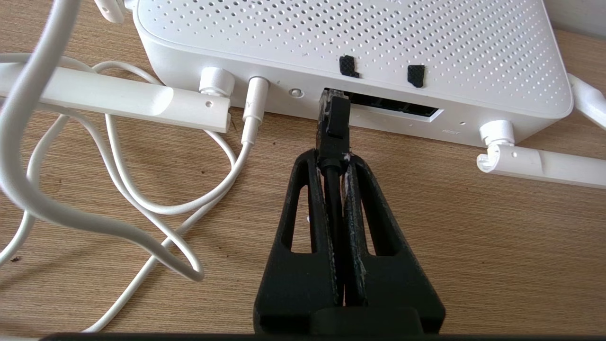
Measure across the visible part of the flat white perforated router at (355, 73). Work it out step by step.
True size ≈ 17.9 cm
Edge pixels: (155, 73), (566, 73)
Apparent size = 566 - 155 = 411 px
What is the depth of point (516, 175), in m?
0.134
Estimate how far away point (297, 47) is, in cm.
11.4
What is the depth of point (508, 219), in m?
0.147
